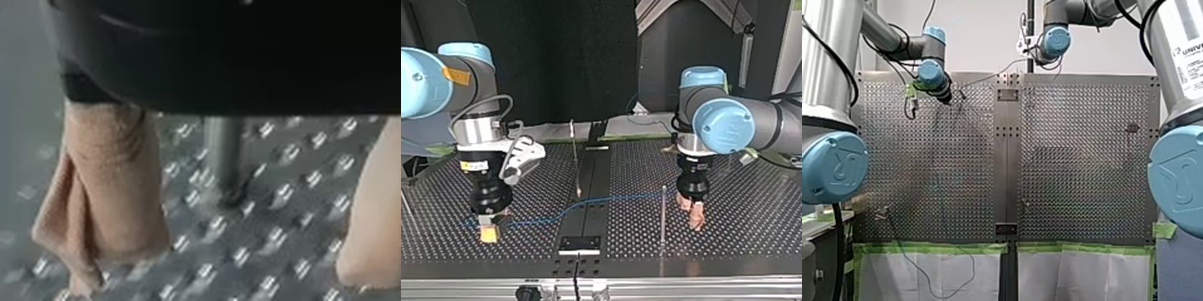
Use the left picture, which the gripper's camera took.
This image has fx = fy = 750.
closest to lens, the point at (21, 11) or the thin post @ (222, 157): the thin post @ (222, 157)
measured depth of the point at (175, 197): 259 mm
Distance (the point at (212, 205), the thin post @ (222, 157)): 21 mm
